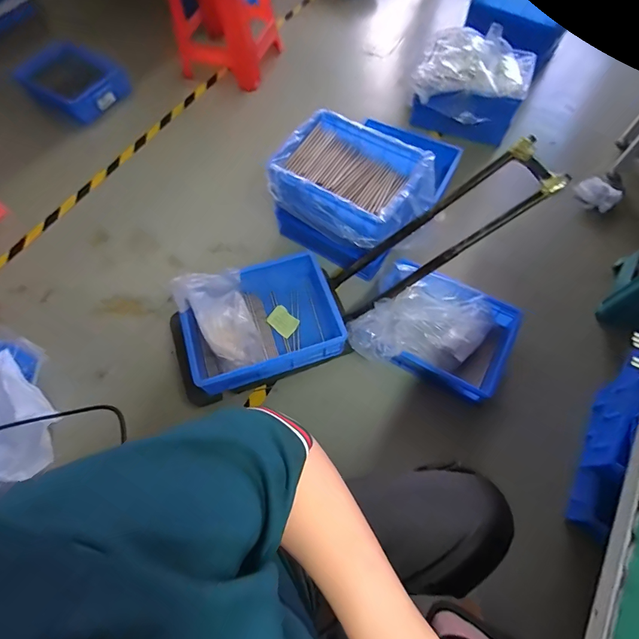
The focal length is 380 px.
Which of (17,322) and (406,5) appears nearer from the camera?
(17,322)

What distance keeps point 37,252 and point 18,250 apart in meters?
0.149

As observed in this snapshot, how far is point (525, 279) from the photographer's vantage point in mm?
1368

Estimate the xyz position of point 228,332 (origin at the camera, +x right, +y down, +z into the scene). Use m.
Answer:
(-0.238, 0.034, 0.988)

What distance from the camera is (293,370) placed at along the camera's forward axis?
1.087 meters

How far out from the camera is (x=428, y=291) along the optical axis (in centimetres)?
109.7

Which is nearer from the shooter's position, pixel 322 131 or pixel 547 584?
pixel 547 584

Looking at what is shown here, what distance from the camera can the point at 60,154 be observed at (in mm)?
1456

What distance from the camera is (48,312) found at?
1.284 metres

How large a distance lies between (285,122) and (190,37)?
2.011 ft

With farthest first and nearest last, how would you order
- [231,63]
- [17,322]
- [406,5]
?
1. [406,5]
2. [231,63]
3. [17,322]

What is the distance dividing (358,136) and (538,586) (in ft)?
3.909

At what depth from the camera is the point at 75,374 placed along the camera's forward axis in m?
1.144

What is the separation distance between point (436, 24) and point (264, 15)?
3.399 ft

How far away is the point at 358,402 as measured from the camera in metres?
1.123

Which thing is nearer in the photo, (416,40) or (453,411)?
(453,411)

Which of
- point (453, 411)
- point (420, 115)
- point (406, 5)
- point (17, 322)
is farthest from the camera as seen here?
point (406, 5)

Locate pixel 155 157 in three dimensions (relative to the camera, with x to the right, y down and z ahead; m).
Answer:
(-0.679, -0.672, 1.557)

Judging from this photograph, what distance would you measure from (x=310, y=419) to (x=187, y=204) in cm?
98.3

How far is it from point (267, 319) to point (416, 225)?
49.1 centimetres

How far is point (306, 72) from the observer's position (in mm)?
1534

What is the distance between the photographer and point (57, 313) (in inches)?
50.99

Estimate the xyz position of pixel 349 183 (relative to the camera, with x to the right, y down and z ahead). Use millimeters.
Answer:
(91, -409, 1137)
